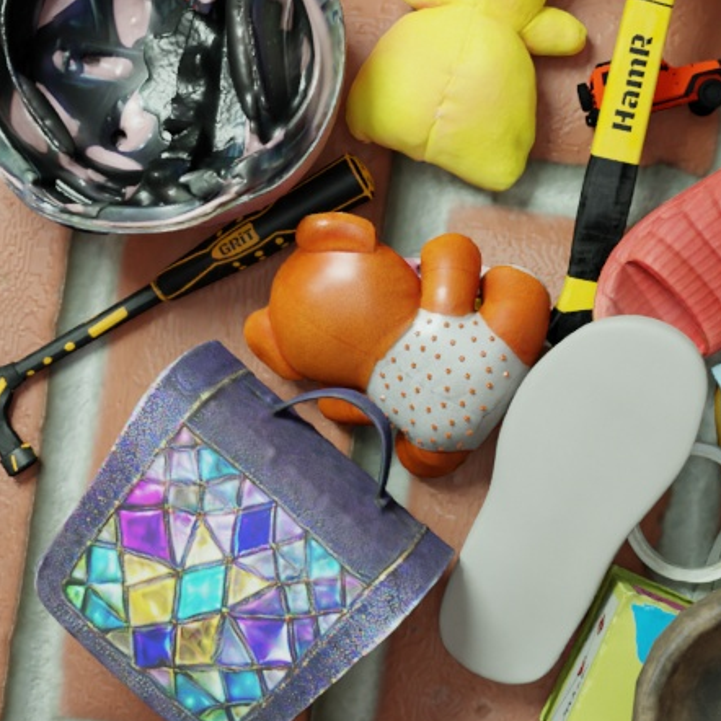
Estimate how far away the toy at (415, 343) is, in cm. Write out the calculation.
Endpoints: (285, 260), (512, 399)
True size ≈ 17.2 cm
Size in pixels = √((512 − 285)² + (399 − 260)²) = 266 px
Focal length ≈ 1500 px
Depth = focal length × true size ÷ size in pixels = 1500 × 17.2 ÷ 266 = 97.0 cm
